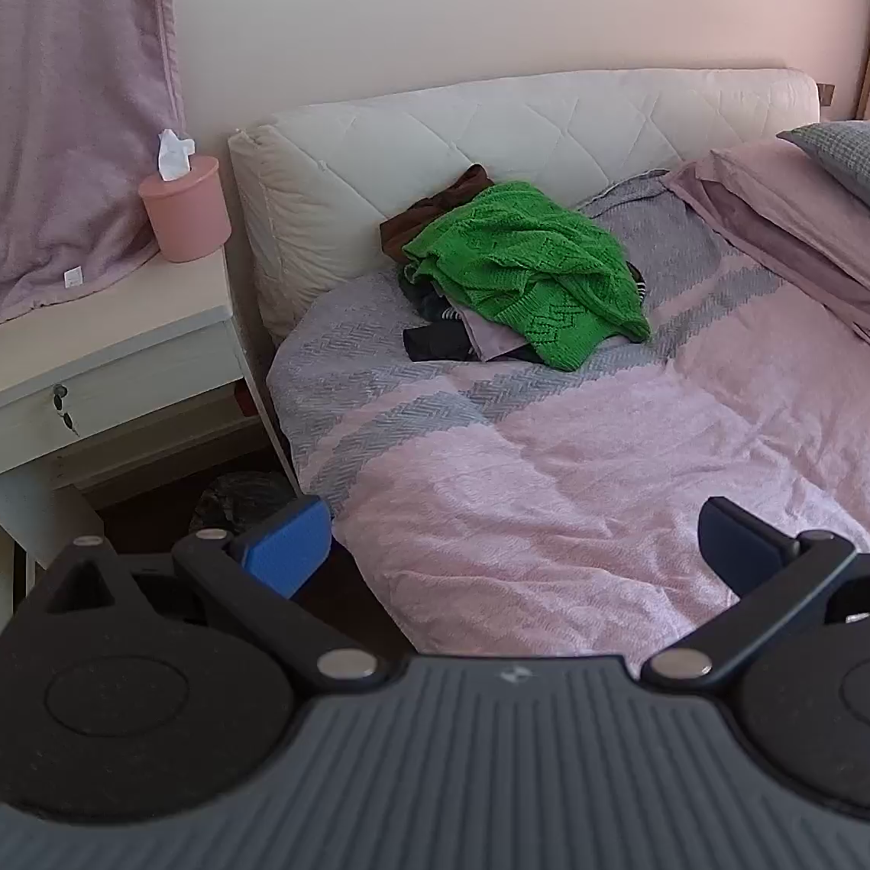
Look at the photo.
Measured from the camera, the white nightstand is fifty-three centimetres away.
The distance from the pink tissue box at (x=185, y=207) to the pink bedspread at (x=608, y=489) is sixty-two centimetres.
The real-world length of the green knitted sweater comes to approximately thirty-three centimetres.
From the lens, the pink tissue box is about sixty-one centimetres away.
